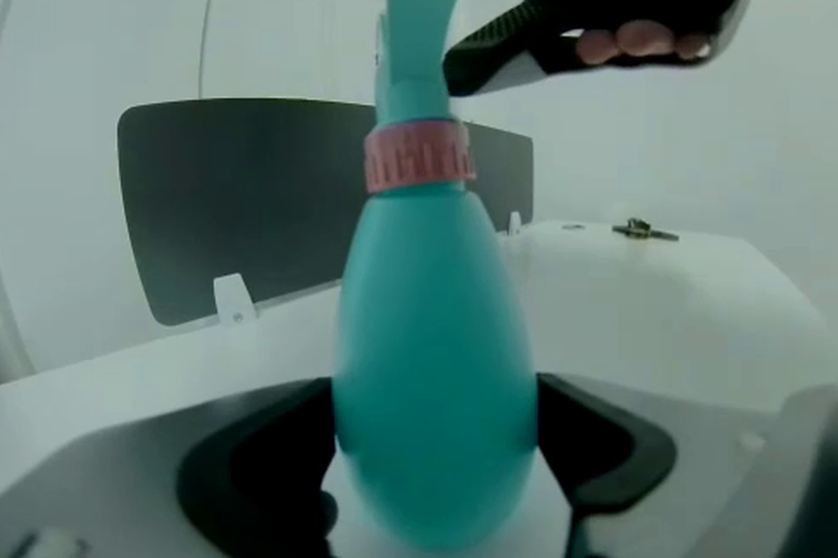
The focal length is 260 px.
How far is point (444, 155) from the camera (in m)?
0.072
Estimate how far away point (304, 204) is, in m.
0.295
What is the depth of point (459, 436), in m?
0.064
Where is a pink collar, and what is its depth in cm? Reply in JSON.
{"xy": [418, 155], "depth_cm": 7.0}
